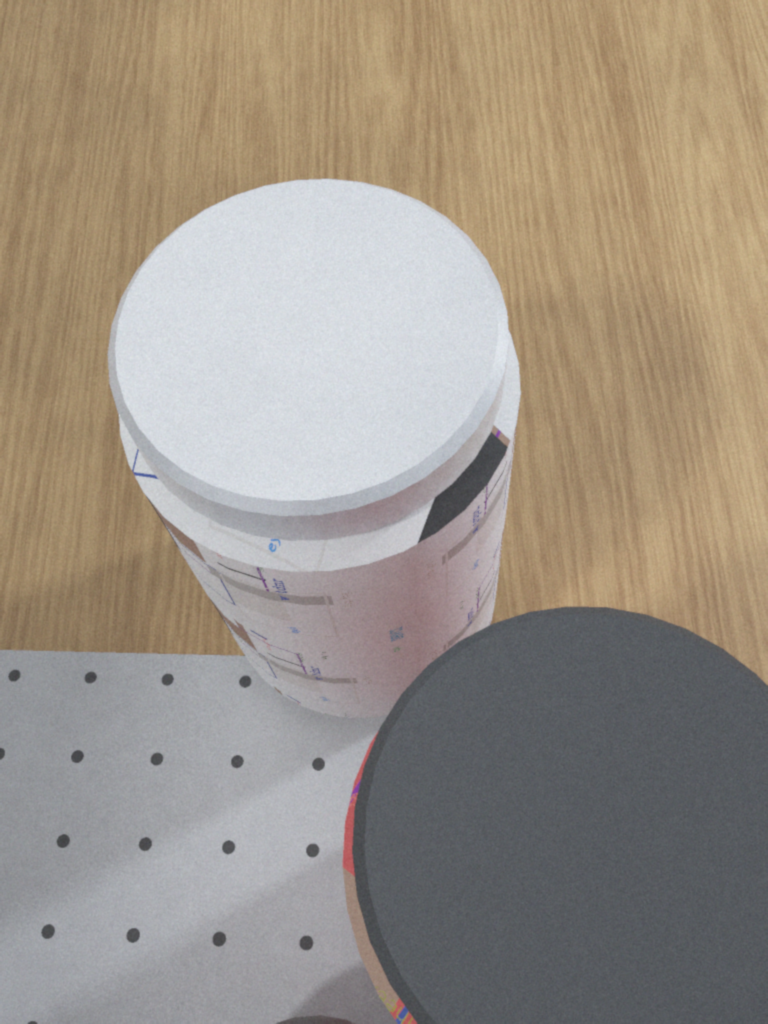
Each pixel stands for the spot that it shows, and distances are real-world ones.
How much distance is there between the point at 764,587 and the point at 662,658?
17.3cm

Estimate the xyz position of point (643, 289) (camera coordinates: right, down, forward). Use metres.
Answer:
(0.093, -0.080, 0.362)

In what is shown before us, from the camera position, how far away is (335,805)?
0.292 metres

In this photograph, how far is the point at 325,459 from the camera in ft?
0.583

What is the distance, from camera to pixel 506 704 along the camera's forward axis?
6.10 inches

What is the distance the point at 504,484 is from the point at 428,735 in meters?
0.076

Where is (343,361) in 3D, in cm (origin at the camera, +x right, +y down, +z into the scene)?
(-0.7, -2.8, 18.6)

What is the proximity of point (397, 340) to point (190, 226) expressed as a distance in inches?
1.98

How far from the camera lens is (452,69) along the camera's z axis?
0.413m

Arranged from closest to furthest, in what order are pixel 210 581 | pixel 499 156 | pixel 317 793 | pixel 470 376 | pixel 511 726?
pixel 511 726 → pixel 470 376 → pixel 210 581 → pixel 317 793 → pixel 499 156

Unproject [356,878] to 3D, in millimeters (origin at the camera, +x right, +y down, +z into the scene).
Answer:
(-4, 53, 147)

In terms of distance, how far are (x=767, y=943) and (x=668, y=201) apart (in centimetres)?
30.2

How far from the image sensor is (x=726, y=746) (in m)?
0.150

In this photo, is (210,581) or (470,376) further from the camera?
(210,581)

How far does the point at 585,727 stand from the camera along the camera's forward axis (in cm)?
15.3

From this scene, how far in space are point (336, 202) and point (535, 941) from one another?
13.9 centimetres

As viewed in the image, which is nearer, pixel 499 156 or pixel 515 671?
pixel 515 671

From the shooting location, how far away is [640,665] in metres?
0.156

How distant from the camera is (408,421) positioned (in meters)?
0.180

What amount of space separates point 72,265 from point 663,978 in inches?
12.95

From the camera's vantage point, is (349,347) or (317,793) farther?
(317,793)

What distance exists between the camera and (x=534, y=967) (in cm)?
13.9

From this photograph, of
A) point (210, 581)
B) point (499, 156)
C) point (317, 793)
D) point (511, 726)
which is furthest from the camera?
point (499, 156)
